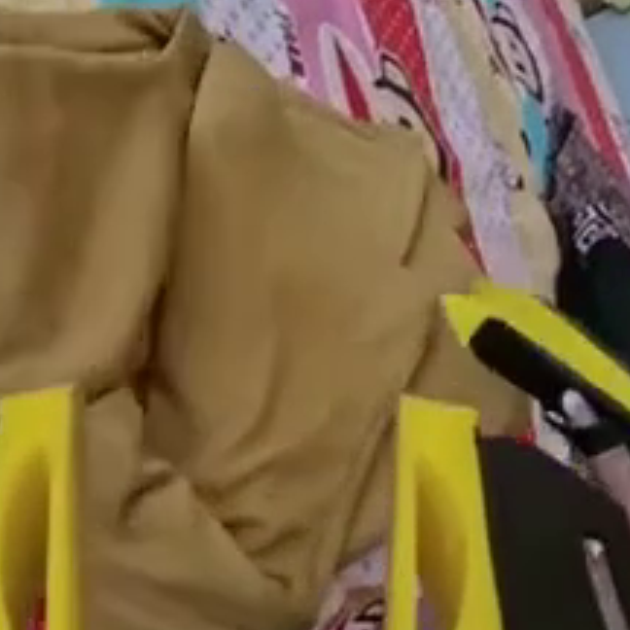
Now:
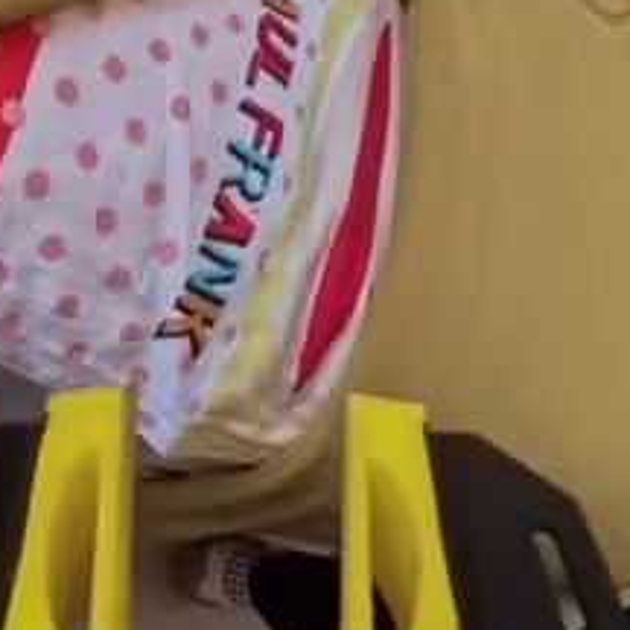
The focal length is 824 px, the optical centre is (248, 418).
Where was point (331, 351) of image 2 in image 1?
hidden
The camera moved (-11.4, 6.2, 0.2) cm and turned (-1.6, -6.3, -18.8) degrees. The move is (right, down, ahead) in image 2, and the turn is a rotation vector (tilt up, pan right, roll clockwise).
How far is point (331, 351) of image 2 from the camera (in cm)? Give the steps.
Same point in image 1: hidden, so can't triangulate
Depth by eye ≈ 39.0 cm
